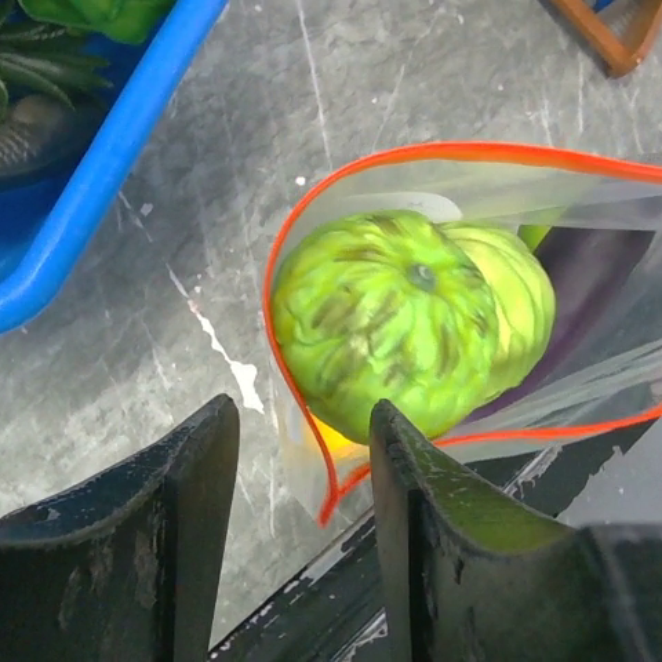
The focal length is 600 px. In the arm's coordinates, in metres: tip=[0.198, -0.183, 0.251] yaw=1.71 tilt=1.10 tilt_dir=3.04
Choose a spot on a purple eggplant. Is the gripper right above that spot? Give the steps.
Purple eggplant: at (589, 258)
Going straight down, the gripper lands at: (150, 419)
Gap right in the image ≈ 0.106 m
Gap up in the image ≈ 0.053 m
Image right, in the arm's axes = (cos(yaw), sin(yaw)) = (cos(1.71), sin(1.71)) = (-0.139, 0.990)
Image up, in the arm's axes = (-sin(yaw), cos(yaw)) = (-0.990, -0.139)
Move = gap right × image right + gap up × image up = 0.106 × (-0.139, 0.990) + 0.053 × (-0.990, -0.139) = (-0.067, 0.098) m
New position = tip + move = (0.198, -0.183) + (-0.067, 0.098) = (0.131, -0.085) m
Distance to move = √((-0.067)² + 0.098²) = 0.119 m
Lined up (within 0.02 m)? 0.119 ≥ 0.02, so no
